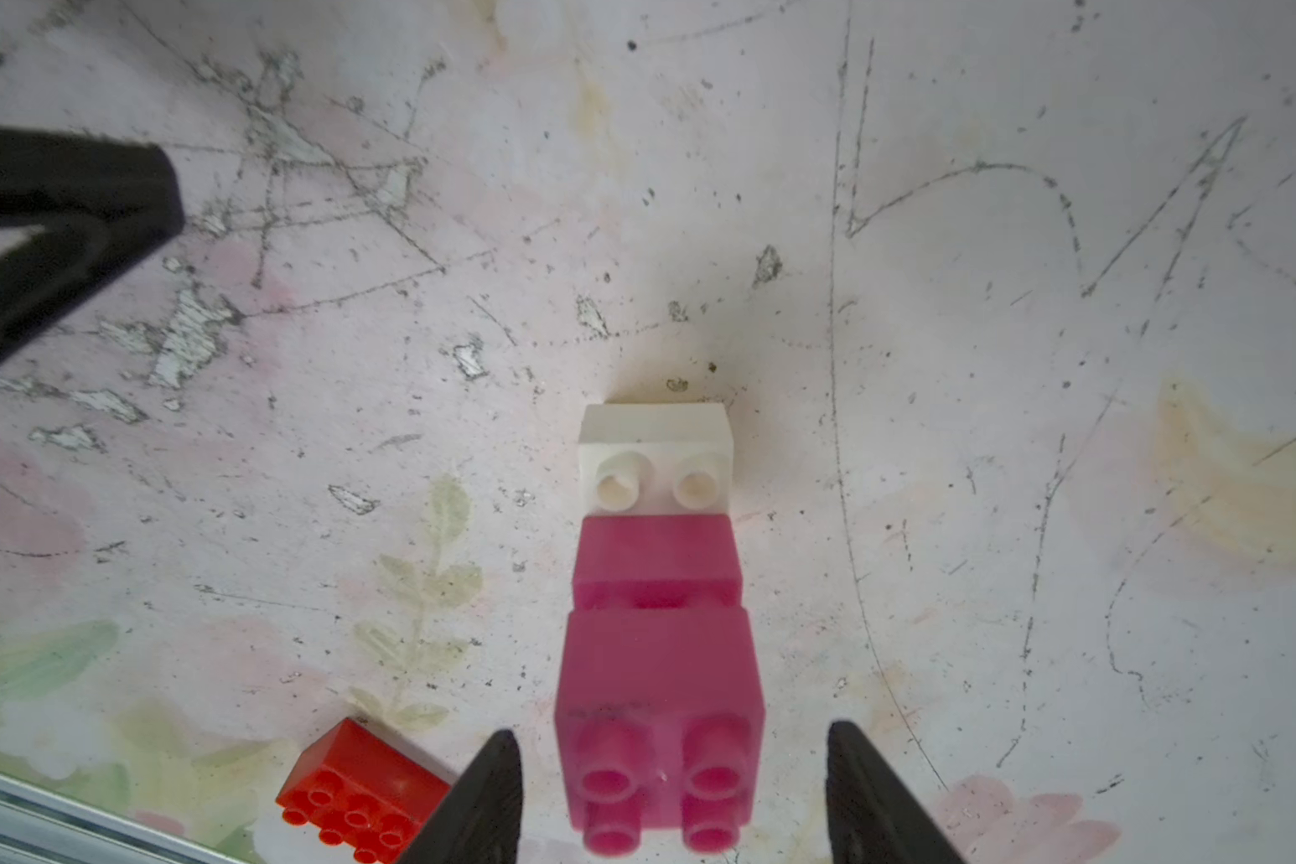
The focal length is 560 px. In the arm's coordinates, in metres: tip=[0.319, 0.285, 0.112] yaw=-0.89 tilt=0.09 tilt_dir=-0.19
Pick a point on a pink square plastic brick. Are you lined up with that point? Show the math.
Pink square plastic brick: at (660, 696)
Where the gripper would land: (671, 762)
Error right in the image ≈ -0.001 m
Error up in the image ≈ 0.018 m
Image right, in the arm's axes = (cos(yaw), sin(yaw)) = (cos(-0.89), sin(-0.89)) = (0.629, -0.777)
Image up, in the arm's axes = (-sin(yaw), cos(yaw)) = (0.777, 0.629)
Move = error right × image right + error up × image up = -0.001 × (0.629, -0.777) + 0.018 × (0.777, 0.629) = (0.013, 0.012) m
Goal = tip + move = (0.319, 0.285) + (0.013, 0.012) = (0.332, 0.297) m
Distance to move = √(0.013² + 0.012²) = 0.018 m
Lined up (within 0.02 m)? 0.018 < 0.02, so yes
